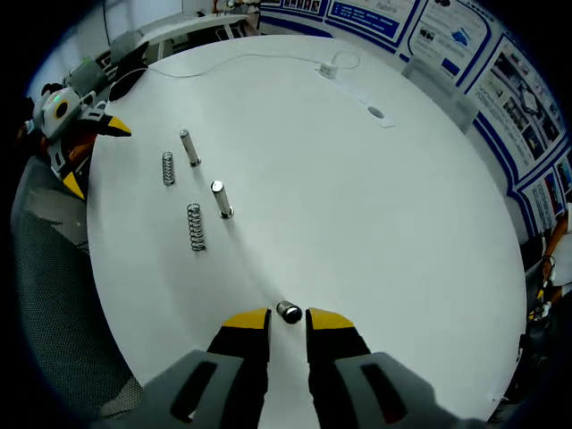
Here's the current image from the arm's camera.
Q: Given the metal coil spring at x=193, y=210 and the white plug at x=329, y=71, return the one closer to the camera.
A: It looks like the metal coil spring is nearer.
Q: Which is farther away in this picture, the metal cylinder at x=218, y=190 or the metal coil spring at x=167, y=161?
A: The metal coil spring is further.
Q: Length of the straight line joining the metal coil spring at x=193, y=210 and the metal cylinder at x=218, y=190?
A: Straight line: 2.8in.
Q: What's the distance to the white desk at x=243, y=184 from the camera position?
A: It's about 9.0in away.
